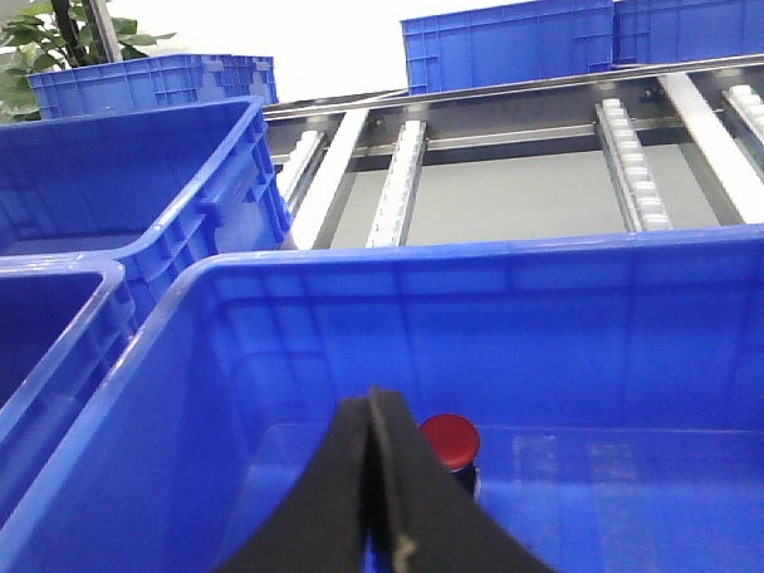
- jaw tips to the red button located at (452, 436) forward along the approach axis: 220 millimetres
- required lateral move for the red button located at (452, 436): right
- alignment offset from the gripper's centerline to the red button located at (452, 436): right by 53 millimetres, down by 154 millimetres
